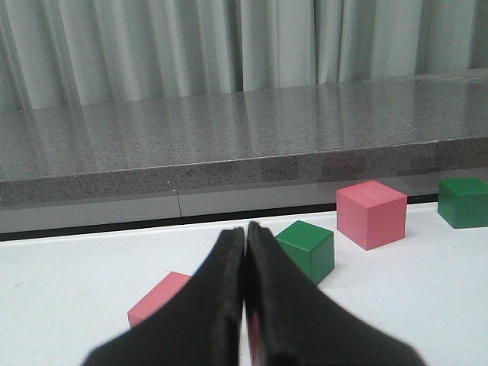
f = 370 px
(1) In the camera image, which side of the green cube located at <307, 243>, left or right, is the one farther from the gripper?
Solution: right
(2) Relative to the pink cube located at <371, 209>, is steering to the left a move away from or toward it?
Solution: away from
